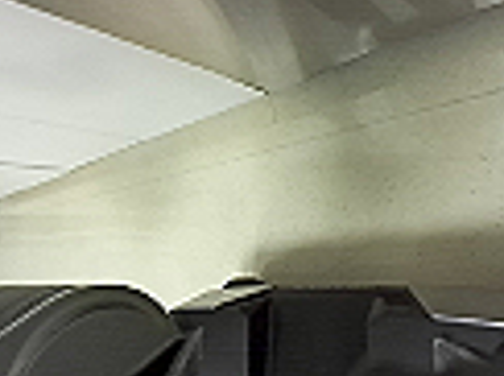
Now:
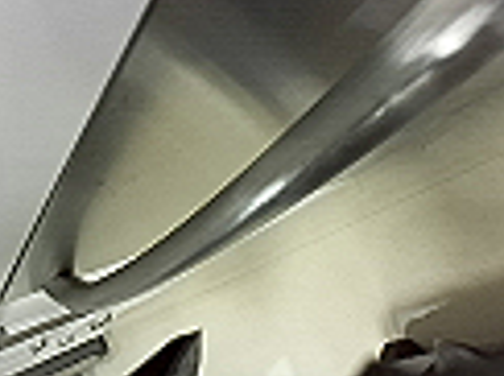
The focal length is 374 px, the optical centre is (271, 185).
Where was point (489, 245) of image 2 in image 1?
[367, 205]
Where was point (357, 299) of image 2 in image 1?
[231, 234]
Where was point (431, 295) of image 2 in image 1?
[296, 244]
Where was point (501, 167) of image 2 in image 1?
[408, 127]
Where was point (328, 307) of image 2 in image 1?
[202, 236]
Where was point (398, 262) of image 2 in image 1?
[281, 203]
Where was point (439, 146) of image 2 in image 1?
[361, 91]
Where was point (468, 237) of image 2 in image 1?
[352, 192]
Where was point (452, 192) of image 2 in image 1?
[355, 141]
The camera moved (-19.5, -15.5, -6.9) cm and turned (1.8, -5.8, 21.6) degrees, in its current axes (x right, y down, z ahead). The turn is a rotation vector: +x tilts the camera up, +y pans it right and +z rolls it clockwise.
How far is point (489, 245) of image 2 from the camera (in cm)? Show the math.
Match in image 1: (367, 205)
Lens distortion: small
Without the rotation = (367, 205) rotated by (-1.8, 5.8, -21.6) degrees = (411, 172)
Disparity in x = 411 - 489 = -78 px
Pixels from centre = 411 - 271 = 140 px
Depth = (focal length * move right - pixels from centre * move ahead) / disparity = (374 * (-19.5) - 140 * (-6.9)) / (-78) = (-7293 - (-966)) / (-78) = -6327 / (-78) = 81.1 cm
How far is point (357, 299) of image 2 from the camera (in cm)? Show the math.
Match in image 1: (231, 234)
Lens distortion: small
Without the rotation = (231, 234) rotated by (-1.8, 5.8, -21.6) degrees = (291, 250)
Disparity in x = 291 - 357 = -66 px
Pixels from centre = 291 - 271 = 20 px
Depth = (focal length * move right - pixels from centre * move ahead) / disparity = (374 * (-19.5) - 20 * (-6.9)) / (-66) = (-7293 - (-138)) / (-66) = -7155 / (-66) = 108.4 cm
